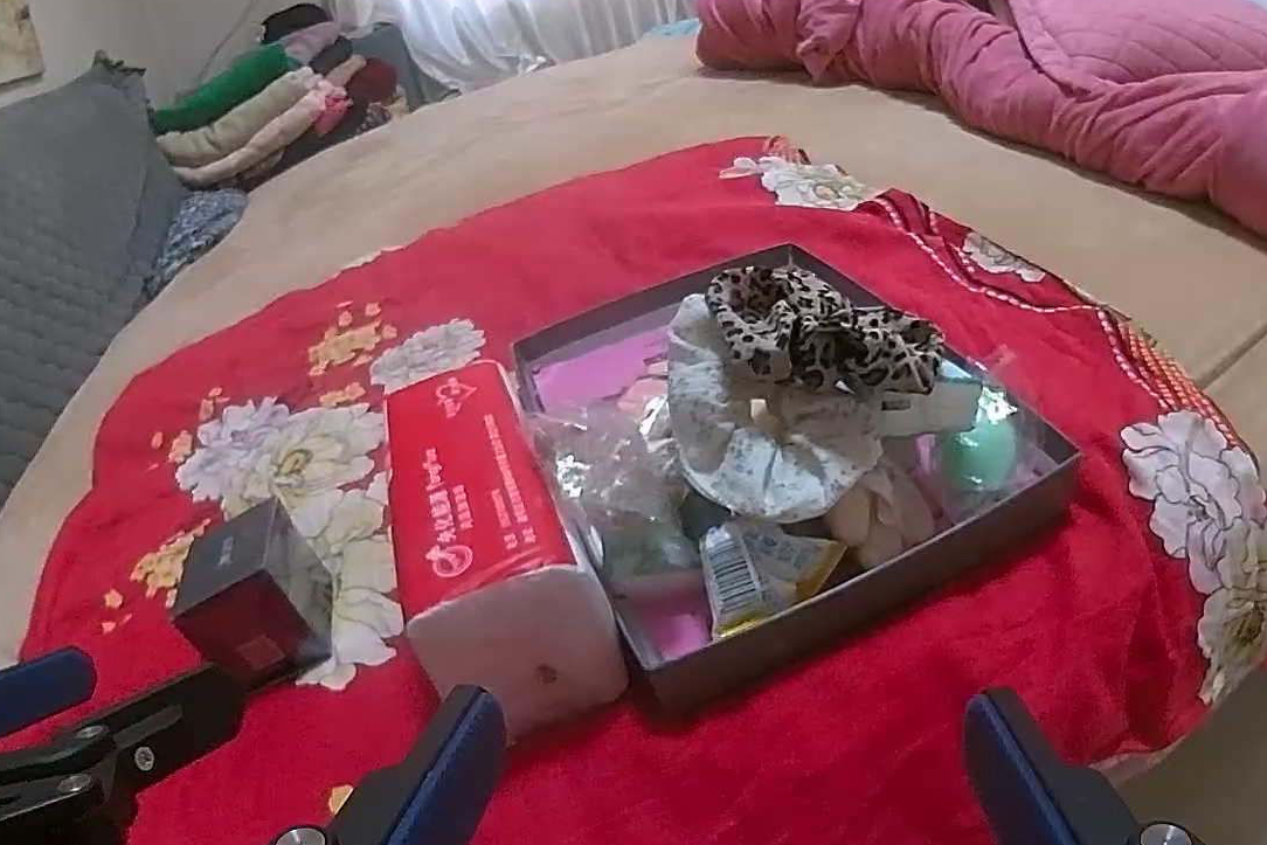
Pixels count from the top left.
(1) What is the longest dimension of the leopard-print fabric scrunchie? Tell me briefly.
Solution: Maybe 0.10 meters.
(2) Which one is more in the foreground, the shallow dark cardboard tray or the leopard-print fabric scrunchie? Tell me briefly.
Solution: Looks like the leopard-print fabric scrunchie.
